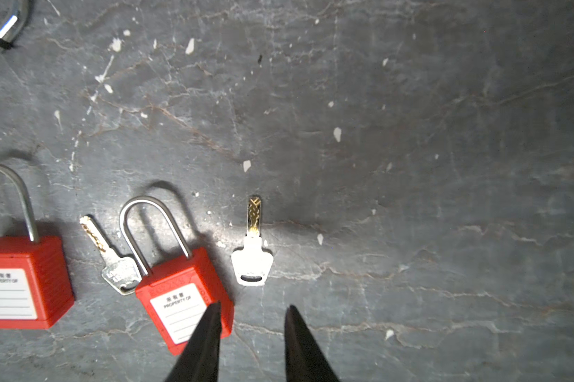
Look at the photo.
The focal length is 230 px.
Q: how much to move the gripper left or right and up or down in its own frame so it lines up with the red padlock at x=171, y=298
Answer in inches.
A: 1.6 in left, then 0.9 in down
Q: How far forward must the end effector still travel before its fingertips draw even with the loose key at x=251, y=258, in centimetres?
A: 4.5 cm
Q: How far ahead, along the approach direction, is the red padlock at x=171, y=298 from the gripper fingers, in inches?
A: 1.0 in
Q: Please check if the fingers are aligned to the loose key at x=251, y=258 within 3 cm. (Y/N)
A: Y
